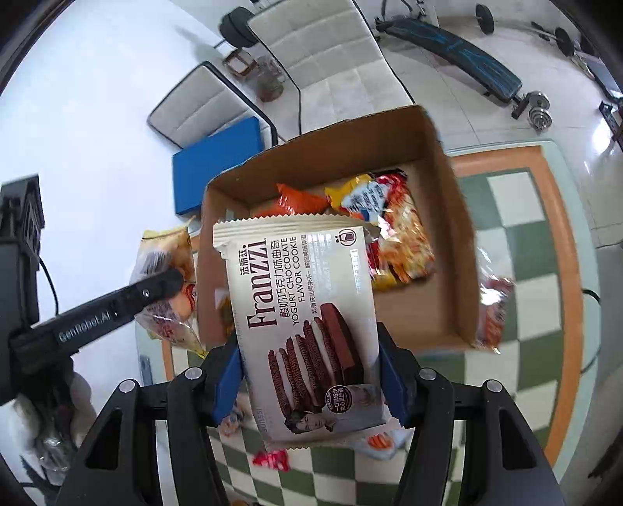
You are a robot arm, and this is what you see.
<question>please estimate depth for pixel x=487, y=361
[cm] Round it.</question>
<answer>22 cm</answer>
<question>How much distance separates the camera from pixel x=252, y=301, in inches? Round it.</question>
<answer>4 in</answer>
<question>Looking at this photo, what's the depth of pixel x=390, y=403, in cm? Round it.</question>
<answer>8 cm</answer>
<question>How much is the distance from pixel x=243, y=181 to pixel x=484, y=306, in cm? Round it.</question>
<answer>38 cm</answer>
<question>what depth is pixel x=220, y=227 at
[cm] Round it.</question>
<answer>11 cm</answer>
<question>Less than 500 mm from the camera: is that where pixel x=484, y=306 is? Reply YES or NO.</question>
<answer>YES</answer>
